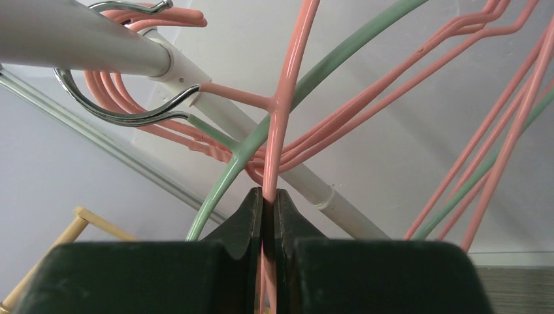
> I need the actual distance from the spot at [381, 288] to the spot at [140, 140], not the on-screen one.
~74.7 cm
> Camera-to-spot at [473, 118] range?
~29.8 cm
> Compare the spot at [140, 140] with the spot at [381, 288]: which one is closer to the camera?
the spot at [381, 288]
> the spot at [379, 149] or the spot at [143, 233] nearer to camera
the spot at [379, 149]
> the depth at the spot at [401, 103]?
~32.1 cm
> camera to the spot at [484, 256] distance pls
~46.0 cm
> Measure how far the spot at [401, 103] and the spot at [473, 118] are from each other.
~7.4 cm
